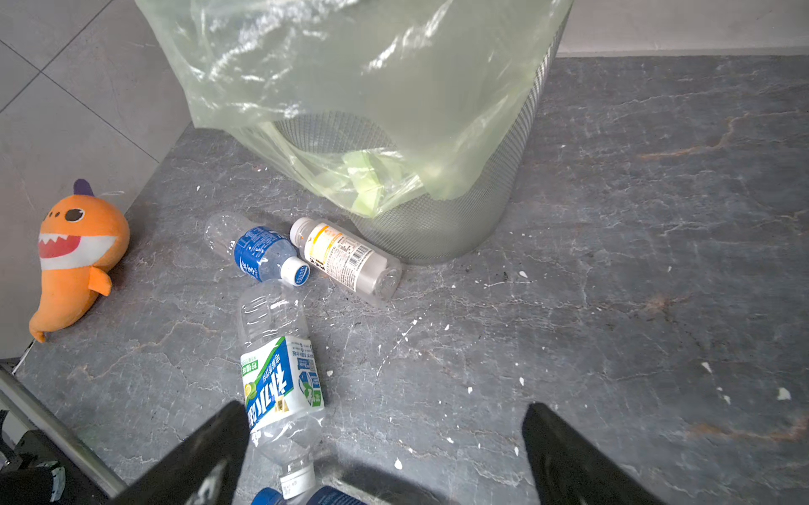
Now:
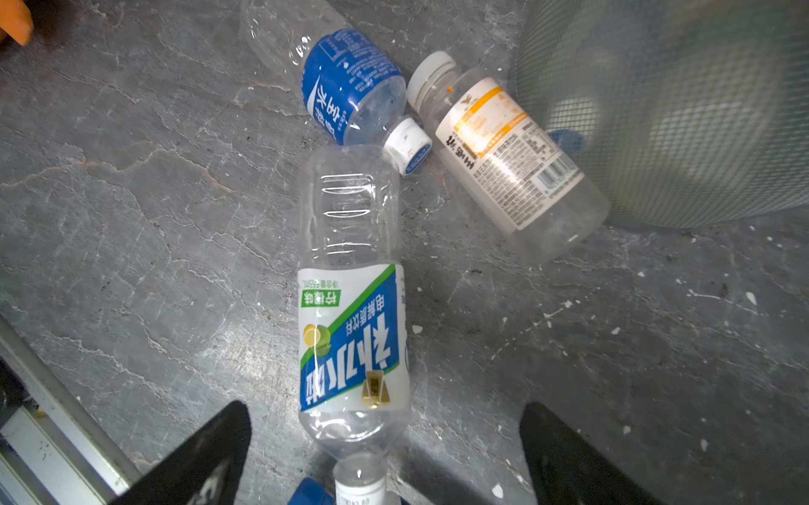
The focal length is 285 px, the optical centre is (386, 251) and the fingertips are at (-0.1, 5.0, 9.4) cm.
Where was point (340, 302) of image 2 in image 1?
[258, 366]
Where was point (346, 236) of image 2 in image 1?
[257, 331]
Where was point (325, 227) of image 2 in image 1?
[248, 330]
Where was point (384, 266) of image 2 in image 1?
[278, 338]
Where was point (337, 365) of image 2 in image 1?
[260, 401]
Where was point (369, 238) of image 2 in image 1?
[270, 327]
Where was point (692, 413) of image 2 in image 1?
[508, 362]
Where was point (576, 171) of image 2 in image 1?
[368, 252]
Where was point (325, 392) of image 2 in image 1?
[256, 418]
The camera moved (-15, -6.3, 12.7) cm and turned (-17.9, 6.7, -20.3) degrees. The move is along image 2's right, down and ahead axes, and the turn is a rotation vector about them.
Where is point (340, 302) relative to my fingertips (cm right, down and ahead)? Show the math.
Match in image 1: (258, 366)
Lens distortion: small
With the camera's turn undone = (258, 366) rotated by (17.9, -6.7, 20.3) degrees = (206, 220)
Parallax in x = 206 − 340 = -134 px
Pixels from centre = 206 − 386 = -180 px
Depth = (focal length × move right − pixels from centre × move ahead) ÷ parallax = (285 × (-15) − (-180) × 12.7) ÷ (-134) = (-4275 − (-2286)) ÷ (-134) = -1989 ÷ (-134) = 14.8 cm
Right of the camera ≈ -2.4 cm
Down from the camera ≈ 2.5 cm
Offset = (right, down, depth) − fingertips = (-2.4, 2.5, 14.8) − (-0.1, 5.0, 9.4) = (-2.3, -2.5, 5.4) cm
Between the fingers? no
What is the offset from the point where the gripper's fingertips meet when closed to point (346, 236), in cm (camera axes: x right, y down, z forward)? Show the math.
Match in image 1: (257, 331)
Lens distortion: small
With the camera's turn undone = (257, 331) rotated by (17.9, -6.7, 20.3) degrees = (212, 186)
Parallax in x = 212 − 346 = -134 px
Pixels from centre = 212 − 386 = -174 px
Depth = (focal length × move right − pixels from centre × move ahead) ÷ parallax = (285 × (-15) − (-174) × 12.7) ÷ (-134) = (-4275 − (-2209.8)) ÷ (-134) = -2065.2 ÷ (-134) = 15.4 cm
Right of the camera = (x − centre x) × depth ÷ focal length = (346 − 386) × 15.4 ÷ 285 = -2.2 cm
Down from the camera = (y − centre y) × depth ÷ focal length = (236 − 251) × 15.4 ÷ 285 = -0.8 cm
Offset = (right, down, depth) − fingertips = (-2.2, -0.8, 15.4) − (-0.1, 5.0, 9.4) = (-2.1, -5.8, 6.0) cm
Between the fingers? no
